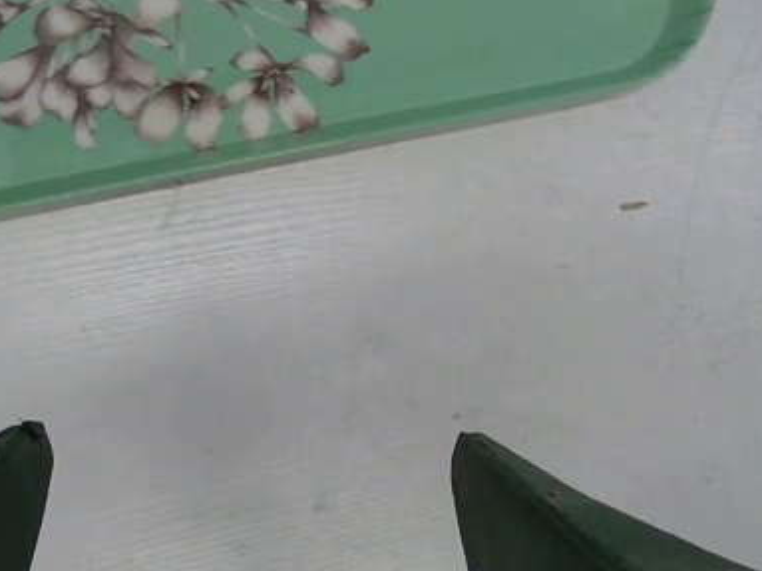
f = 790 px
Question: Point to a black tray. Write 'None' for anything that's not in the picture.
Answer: None

